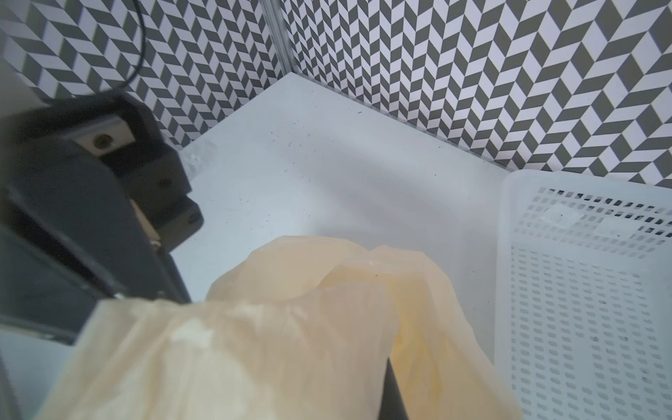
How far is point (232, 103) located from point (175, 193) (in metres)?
0.586

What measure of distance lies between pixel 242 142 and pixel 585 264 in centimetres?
64.1

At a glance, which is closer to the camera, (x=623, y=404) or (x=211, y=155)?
(x=623, y=404)

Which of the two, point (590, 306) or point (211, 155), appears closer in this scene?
point (590, 306)

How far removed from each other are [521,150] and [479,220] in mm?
130

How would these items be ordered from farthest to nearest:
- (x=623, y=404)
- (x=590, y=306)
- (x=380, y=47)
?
(x=380, y=47) > (x=590, y=306) > (x=623, y=404)

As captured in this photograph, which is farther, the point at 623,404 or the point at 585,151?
the point at 585,151

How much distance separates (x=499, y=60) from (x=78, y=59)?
0.663 metres

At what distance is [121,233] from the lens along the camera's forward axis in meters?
0.082

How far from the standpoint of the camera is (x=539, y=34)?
29.3 cm

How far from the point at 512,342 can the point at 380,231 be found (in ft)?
0.720

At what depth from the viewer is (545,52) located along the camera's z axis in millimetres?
298

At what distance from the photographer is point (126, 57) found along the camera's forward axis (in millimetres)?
453

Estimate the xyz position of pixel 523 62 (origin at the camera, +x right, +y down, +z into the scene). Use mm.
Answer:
(256, -188, 319)

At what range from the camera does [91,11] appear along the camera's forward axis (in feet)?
1.315

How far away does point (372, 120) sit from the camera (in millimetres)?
544

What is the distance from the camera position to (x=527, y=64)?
0.318 meters

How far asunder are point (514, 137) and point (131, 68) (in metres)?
0.693

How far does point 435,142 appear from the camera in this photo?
484 millimetres

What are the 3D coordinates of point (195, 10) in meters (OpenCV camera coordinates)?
(-0.276, -0.367, 0.492)

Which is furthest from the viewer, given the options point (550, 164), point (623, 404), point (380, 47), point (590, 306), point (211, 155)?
point (211, 155)

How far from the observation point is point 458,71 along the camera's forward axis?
386 millimetres

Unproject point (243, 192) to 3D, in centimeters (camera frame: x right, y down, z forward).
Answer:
(-17.4, -3.0, 46.4)
